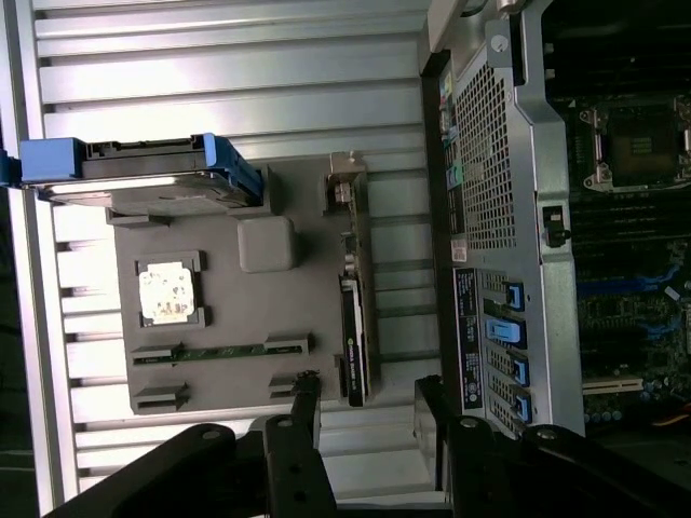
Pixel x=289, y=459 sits 0.087 m from the camera.
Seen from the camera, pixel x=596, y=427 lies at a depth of 0.350 m.
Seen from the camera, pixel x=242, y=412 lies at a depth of 0.373 m.
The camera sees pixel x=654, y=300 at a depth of 0.356 m.
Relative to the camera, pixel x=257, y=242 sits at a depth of 0.223 m.
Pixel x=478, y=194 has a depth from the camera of 0.282 m.
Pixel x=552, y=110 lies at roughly 0.208 m from the camera.
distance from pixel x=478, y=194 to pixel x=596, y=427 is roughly 0.229 m
